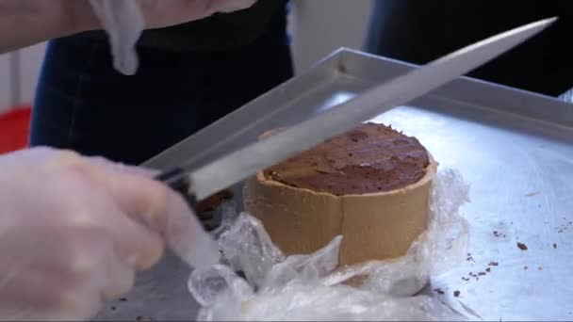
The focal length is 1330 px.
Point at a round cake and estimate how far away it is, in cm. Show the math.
Position in the image: (348, 195)
Opposite edges: (248, 212), (431, 180)
Apparent size = √((431 - 248)² + (212 - 180)²) = 186 px
True size ≈ 15.5 cm
Distance from the camera = focal length × true size / apparent size = 1330 × 15.5 / 186 = 110.8 cm
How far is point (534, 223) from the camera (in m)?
1.237
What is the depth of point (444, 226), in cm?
116.8
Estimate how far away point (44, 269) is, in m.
0.951
